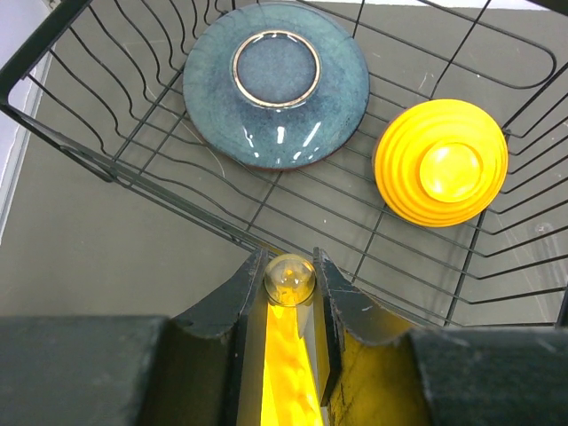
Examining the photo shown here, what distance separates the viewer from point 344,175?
39.0 centimetres

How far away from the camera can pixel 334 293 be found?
0.095 meters

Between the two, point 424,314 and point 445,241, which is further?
point 445,241

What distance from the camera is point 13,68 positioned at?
250mm

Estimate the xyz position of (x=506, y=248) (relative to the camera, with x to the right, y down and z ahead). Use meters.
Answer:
(0.238, 0.039, 0.375)

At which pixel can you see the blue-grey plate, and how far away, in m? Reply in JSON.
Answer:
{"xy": [276, 84], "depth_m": 0.363}

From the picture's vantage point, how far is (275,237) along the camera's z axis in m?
0.365

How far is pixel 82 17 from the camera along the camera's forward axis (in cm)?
45.0

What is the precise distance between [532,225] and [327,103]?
270 mm

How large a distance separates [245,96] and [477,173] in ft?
0.771

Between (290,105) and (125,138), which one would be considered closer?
(290,105)

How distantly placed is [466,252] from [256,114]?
271 mm

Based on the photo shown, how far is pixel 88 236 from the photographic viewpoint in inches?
14.45

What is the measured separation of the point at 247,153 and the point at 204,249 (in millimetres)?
111

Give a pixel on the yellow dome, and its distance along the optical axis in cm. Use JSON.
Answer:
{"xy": [441, 163], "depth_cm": 30.2}

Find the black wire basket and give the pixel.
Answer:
(134, 177)

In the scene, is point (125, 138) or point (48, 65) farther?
point (48, 65)

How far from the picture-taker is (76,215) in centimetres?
37.4

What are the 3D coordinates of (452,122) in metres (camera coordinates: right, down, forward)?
(0.147, -0.082, 0.309)

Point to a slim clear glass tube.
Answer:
[290,280]

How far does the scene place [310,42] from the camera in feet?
1.232
